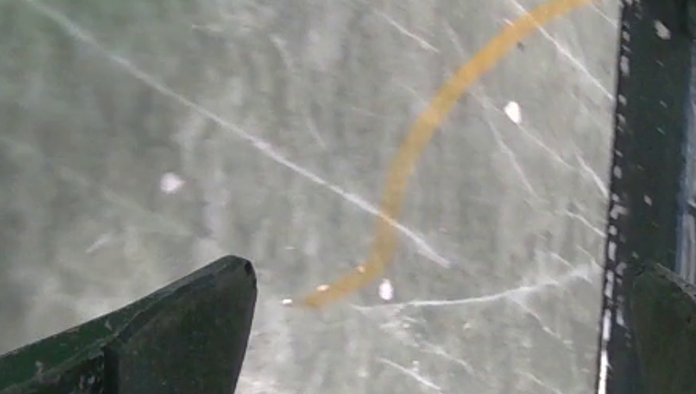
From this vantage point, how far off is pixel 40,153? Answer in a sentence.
From the lens, pixel 40,153 is about 0.228 meters away.
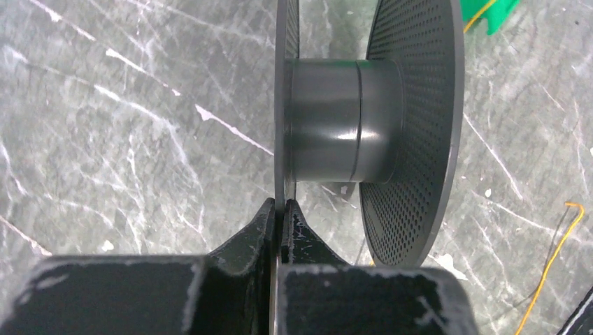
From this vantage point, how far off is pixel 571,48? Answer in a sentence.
From the lens, pixel 571,48 is about 0.289 meters away.
